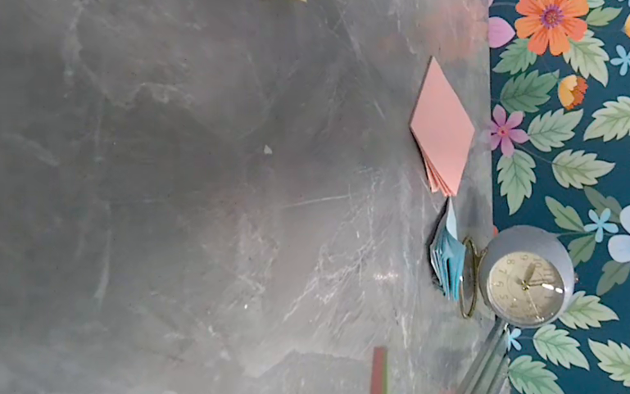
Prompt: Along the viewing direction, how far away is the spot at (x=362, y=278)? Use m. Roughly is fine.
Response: 0.33 meters

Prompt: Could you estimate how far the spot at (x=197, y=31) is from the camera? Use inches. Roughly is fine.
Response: 8 inches

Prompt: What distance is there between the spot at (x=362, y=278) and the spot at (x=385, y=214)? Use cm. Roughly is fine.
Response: 4 centimeters

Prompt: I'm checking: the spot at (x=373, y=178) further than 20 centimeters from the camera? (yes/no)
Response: yes

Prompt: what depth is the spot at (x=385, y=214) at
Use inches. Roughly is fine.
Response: 14 inches

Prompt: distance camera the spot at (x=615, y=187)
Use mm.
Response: 624 millimeters

